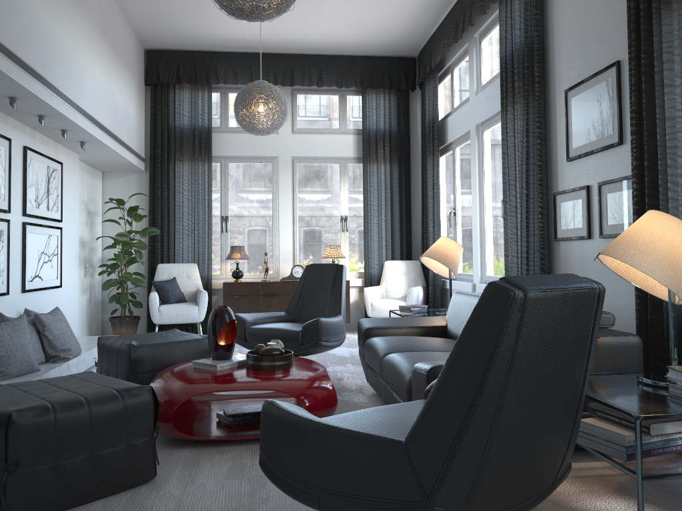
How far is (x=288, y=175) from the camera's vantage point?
23.2ft

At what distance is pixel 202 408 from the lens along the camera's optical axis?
333cm

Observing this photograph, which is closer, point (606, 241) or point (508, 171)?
point (606, 241)

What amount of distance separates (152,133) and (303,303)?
3213 mm

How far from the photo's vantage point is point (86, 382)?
238cm

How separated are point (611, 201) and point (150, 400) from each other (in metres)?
2.61

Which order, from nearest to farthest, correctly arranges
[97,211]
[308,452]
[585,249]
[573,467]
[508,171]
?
[308,452]
[573,467]
[585,249]
[508,171]
[97,211]

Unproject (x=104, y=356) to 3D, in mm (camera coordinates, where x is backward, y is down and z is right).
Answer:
(-3711, 788, -1485)

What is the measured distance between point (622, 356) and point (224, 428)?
1.88 metres

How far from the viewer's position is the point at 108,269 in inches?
245

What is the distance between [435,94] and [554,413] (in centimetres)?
540

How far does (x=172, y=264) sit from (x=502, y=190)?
3.68 m

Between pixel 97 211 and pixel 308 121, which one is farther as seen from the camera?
pixel 308 121

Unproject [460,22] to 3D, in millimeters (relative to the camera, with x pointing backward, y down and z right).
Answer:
(-5405, -1921, 1095)

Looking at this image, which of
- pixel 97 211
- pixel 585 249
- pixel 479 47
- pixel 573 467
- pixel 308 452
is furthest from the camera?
pixel 97 211

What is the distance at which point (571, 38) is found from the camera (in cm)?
376

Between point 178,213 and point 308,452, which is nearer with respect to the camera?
point 308,452

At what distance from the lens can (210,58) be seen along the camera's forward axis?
686 centimetres

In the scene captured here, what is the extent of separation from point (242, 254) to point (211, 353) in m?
3.48

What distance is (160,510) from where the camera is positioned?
6.67 feet

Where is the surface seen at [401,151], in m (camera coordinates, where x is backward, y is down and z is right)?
(-7.13, -0.97, 0.73)

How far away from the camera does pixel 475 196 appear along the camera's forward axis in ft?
18.1

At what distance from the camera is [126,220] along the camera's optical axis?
6302 mm
